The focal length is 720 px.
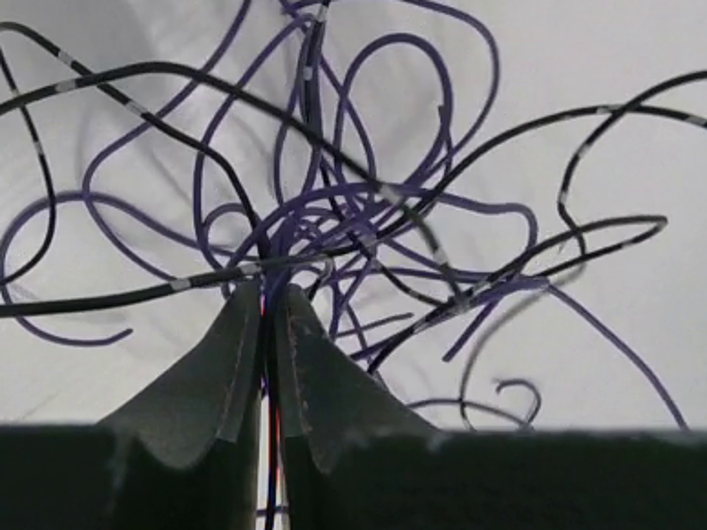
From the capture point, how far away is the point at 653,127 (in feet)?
0.883

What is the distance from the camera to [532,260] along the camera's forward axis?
28.1cm

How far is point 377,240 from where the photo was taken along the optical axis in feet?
0.778

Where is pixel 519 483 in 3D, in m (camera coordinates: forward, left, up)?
(0.032, -0.007, -0.009)

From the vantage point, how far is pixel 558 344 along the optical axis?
0.319 m

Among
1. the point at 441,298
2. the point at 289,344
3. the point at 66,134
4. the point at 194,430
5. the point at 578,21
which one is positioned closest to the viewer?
the point at 194,430

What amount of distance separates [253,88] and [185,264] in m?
0.059

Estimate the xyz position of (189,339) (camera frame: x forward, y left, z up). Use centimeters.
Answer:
(23.1, 5.6, -2.5)

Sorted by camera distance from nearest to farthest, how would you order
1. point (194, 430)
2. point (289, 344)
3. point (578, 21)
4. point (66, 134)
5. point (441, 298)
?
point (194, 430)
point (289, 344)
point (66, 134)
point (578, 21)
point (441, 298)

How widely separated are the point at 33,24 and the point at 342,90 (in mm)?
86

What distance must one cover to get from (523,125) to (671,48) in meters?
0.061

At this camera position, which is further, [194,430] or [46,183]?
[46,183]

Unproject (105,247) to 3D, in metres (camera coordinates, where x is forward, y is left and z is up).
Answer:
(0.200, 0.073, 0.004)

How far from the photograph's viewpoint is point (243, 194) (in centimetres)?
21.0

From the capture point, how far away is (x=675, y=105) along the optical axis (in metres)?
0.269

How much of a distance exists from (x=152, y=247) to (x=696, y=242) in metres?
0.235

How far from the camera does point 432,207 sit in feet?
0.799

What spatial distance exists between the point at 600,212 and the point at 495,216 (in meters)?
0.049

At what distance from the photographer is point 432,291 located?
10.45 inches

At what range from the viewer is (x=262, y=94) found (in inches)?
7.64

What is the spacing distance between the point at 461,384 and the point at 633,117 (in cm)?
12.4

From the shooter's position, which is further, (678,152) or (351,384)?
(678,152)
